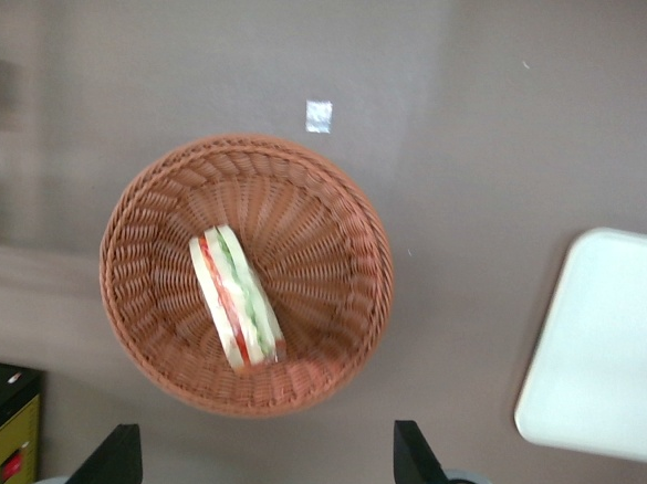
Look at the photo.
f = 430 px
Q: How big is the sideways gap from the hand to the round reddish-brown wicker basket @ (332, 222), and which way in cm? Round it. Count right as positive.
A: 5
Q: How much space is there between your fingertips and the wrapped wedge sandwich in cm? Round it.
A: 24
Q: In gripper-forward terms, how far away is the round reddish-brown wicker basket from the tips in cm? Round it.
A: 31
